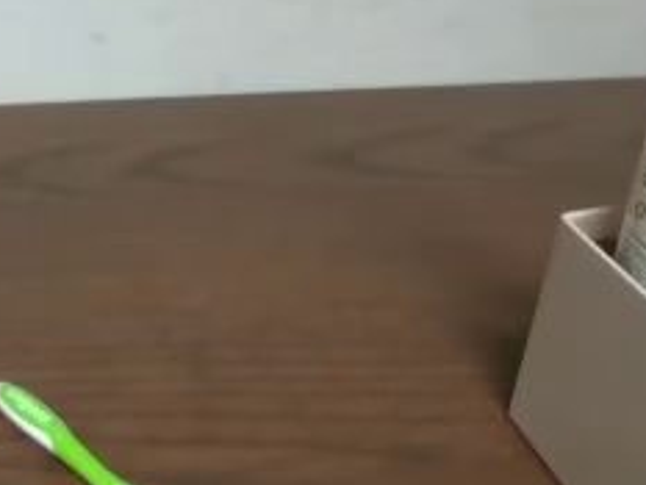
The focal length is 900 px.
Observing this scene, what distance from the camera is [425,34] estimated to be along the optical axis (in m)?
0.63

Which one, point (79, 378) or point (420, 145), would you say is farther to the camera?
point (420, 145)

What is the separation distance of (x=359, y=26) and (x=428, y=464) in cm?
35.5

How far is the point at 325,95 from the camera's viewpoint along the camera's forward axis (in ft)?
2.04

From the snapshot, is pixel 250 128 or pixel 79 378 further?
pixel 250 128

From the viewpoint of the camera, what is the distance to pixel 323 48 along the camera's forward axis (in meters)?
0.61

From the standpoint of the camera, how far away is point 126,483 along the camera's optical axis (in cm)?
29.9

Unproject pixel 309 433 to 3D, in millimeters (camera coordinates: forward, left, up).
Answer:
(345, 6, -73)

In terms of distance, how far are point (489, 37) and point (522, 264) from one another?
0.772ft

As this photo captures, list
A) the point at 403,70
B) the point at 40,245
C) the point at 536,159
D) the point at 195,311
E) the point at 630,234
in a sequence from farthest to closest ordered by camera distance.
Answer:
the point at 403,70, the point at 536,159, the point at 40,245, the point at 195,311, the point at 630,234

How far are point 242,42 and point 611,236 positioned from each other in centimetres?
34.4

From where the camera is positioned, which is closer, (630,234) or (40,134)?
(630,234)

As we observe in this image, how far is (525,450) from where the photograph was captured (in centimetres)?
35.1

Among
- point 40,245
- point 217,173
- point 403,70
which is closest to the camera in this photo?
point 40,245

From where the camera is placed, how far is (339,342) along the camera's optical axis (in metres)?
0.40

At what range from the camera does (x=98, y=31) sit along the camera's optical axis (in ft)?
1.86

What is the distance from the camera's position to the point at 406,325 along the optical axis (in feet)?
1.35

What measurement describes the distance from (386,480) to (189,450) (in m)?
0.07

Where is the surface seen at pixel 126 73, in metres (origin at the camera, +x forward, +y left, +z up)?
(0.587, 0.131, 0.112)

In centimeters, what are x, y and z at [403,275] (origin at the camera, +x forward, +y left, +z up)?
(44.3, -3.7, -1.6)

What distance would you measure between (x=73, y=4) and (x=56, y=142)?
9.1cm

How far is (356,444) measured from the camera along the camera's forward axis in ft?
1.13

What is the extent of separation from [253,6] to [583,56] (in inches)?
9.52
